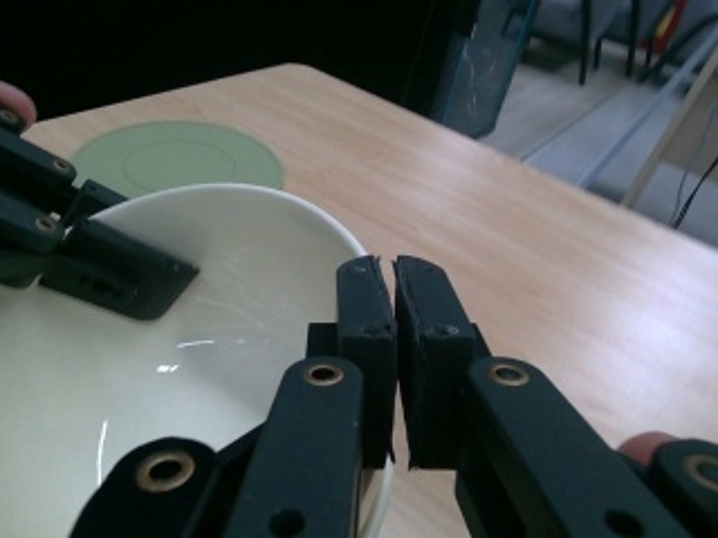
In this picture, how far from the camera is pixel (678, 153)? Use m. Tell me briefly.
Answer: Its depth is about 1.35 metres.
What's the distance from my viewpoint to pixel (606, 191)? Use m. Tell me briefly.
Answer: 1.70 metres or so.
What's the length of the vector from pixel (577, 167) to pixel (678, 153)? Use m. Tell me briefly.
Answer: Looks like 0.68 metres.
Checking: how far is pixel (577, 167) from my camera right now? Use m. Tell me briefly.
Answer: Around 2.02 metres.
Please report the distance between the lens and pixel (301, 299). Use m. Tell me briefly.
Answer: 0.16 metres or so.
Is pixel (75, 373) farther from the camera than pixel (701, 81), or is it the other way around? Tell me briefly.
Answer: Pixel (701, 81), it's more distant.
